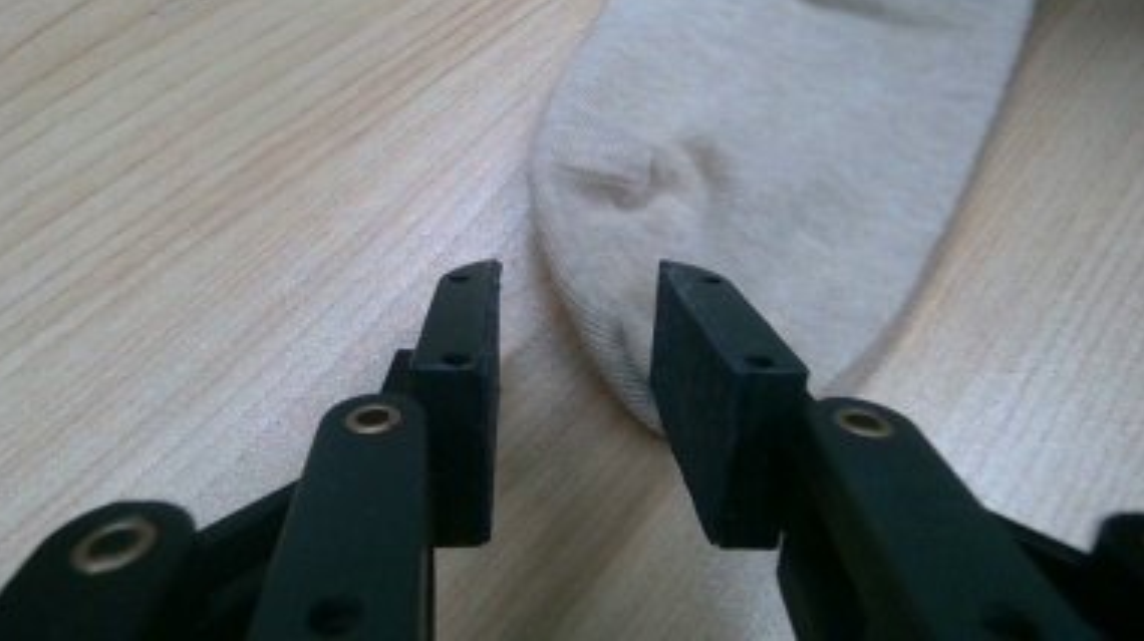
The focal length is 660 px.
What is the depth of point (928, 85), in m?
0.13
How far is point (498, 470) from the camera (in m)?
0.11
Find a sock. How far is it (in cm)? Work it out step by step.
Pixel: (769, 112)
Edge pixels: (576, 56), (946, 217)
Apparent span = √((946 − 576)² + (217 − 56)²) = 404 px
Actual span ≈ 7.7 cm
Depth = focal length × actual span / apparent span = 660 × 7.7 / 404 = 12.6 cm
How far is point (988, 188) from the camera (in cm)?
12.8
